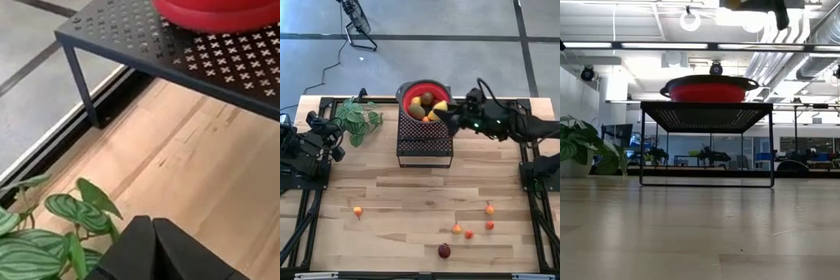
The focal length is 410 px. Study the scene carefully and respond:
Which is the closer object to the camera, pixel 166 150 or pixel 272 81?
pixel 272 81

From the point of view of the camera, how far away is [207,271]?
73 mm

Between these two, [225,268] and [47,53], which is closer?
[225,268]

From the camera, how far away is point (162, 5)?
0.35 m

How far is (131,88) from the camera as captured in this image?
1.729 feet

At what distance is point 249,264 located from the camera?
0.35 metres

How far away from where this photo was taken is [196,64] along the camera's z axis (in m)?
0.33

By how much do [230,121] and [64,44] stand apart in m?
0.20

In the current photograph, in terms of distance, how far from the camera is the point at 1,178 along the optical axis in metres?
0.44

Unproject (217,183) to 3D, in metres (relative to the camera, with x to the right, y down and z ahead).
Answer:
(0.077, 0.045, 0.413)

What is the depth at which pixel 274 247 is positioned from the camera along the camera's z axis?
1.176ft

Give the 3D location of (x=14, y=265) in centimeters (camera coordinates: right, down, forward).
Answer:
(-7.7, 7.7, 24.0)

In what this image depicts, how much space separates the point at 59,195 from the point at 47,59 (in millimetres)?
1933

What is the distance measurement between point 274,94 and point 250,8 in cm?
6.8

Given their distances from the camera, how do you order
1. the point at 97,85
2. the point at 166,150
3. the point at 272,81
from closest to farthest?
the point at 272,81 → the point at 166,150 → the point at 97,85

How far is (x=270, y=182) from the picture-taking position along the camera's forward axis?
404 mm

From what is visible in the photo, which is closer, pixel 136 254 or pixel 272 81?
pixel 136 254

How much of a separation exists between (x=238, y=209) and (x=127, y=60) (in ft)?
0.57

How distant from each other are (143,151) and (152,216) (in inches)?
3.38

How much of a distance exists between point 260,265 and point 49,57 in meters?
1.99

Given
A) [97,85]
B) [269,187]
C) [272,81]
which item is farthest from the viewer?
[97,85]

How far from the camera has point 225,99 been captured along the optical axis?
310mm

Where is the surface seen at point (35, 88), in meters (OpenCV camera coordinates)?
(-0.517, -0.252, 2.002)
